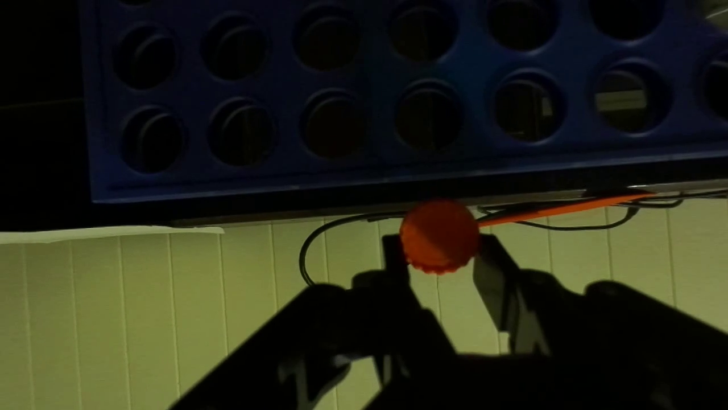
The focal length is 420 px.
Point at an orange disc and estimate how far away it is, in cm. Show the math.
Position in the image: (438, 229)
Edge pixels: (403, 246), (478, 226)
Span in the image = sqrt((478 - 403)^2 + (246 - 226)^2) = 78 px
Real span: about 2.9 cm
Distance = focal length * real span / span in the image = 420 * 2.9 / 78 = 15.6 cm
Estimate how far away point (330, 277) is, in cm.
61.9
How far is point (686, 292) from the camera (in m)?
0.572
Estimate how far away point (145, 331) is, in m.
0.661
